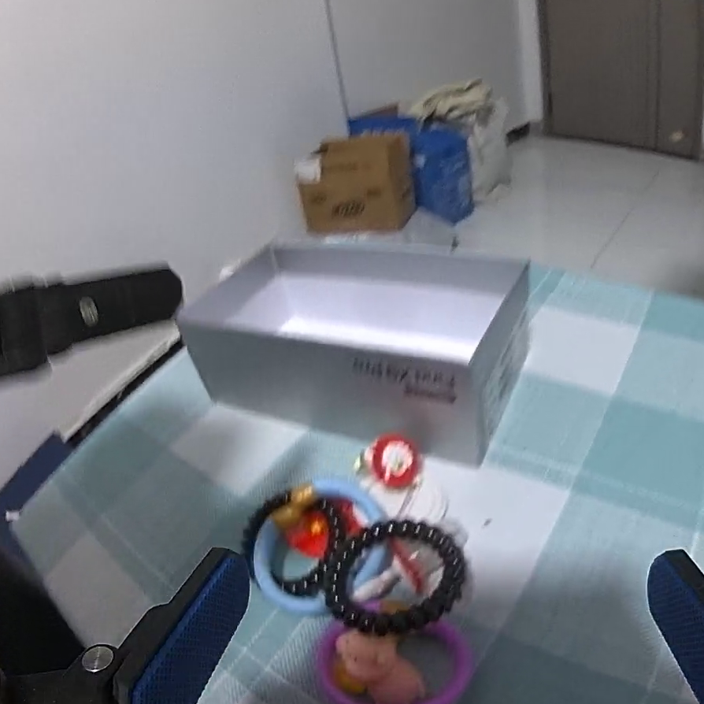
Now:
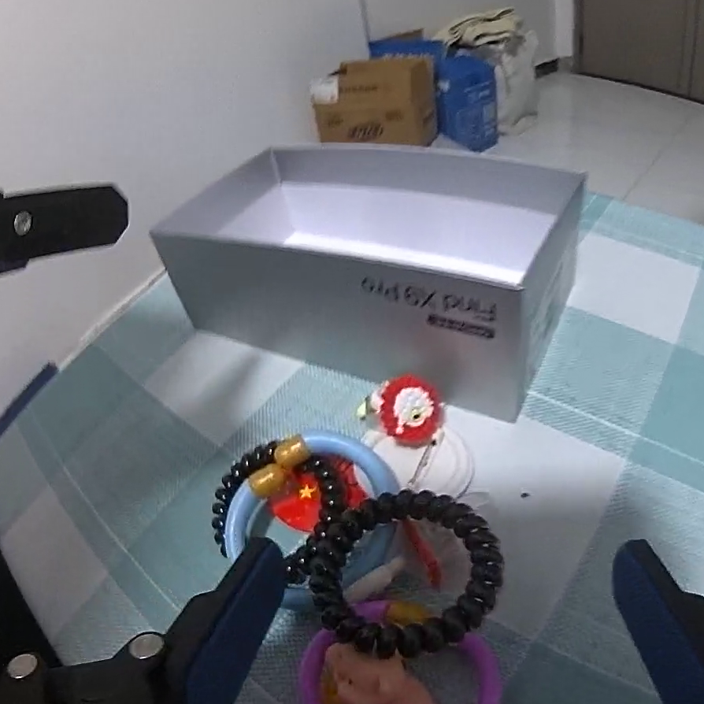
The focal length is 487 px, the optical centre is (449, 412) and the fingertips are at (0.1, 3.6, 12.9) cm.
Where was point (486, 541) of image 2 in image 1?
[453, 551]
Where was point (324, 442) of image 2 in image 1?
[328, 488]
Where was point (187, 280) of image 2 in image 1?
[204, 362]
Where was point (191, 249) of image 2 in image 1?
[207, 336]
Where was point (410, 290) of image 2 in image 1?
[390, 368]
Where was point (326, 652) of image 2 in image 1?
[336, 642]
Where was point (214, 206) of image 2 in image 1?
[225, 297]
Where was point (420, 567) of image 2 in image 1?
[407, 578]
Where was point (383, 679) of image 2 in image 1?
[380, 653]
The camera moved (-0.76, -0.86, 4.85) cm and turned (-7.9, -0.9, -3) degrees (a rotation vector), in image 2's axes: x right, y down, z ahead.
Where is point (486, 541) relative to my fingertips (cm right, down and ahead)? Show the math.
Match in image 1: (453, 551)
Lens distortion: small
Corrected for the turn = (453, 551) rotated by (7.9, 0.9, 3) degrees = (455, 481)
Shift in y = 481 - 541 = -60 px
Pixels from centre = 481 - 412 = 69 px
Depth = (focal length × move down - pixels from centre × move ahead) / shift = (487 × (-0.86) - 69 × 4.85) / (-60) = (-418.82 - 334.65) / (-60) = -753.47 / (-60) = 12.6 cm
Right of the camera = (x - centre x) × depth / focal length = (486 - 449) × 12.6 / 487 = 1.0 cm
Down from the camera = (y - centre y) × depth / focal length = (541 - 412) × 12.6 / 487 = 3.3 cm
From the fingertips = (right, down, depth) - fingertips = (1.0, 3.3, 12.6) - (0.1, 3.6, 12.9) = (0.9, -0.3, -0.3) cm
Would the fingertips close on that exact spot? yes
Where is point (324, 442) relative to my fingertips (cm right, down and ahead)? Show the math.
Match in image 1: (328, 488)
Lens distortion: small
Corrected for the turn = (328, 488) rotated by (7.9, 0.9, 3) degrees = (335, 414)
Shift in y = 414 - 442 = -28 px
Pixels from centre = 414 - 412 = 2 px
Depth = (focal length × move down - pixels from centre × move ahead) / shift = (487 × (-0.86) - 2 × 4.85) / (-28) = (-418.82 - 9.7) / (-28) = -428.52 / (-28) = 15.3 cm
Right of the camera = (x - centre x) × depth / focal length = (324 - 449) × 15.3 / 487 = -3.9 cm
Down from the camera = (y - centre y) × depth / focal length = (442 - 412) × 15.3 / 487 = 0.9 cm
From the fingertips = (right, down, depth) - fingertips = (-3.9, 0.9, 15.3) - (0.1, 3.6, 12.9) = (-4.0, -2.7, 2.4) cm
Would the fingertips close on that exact spot? no
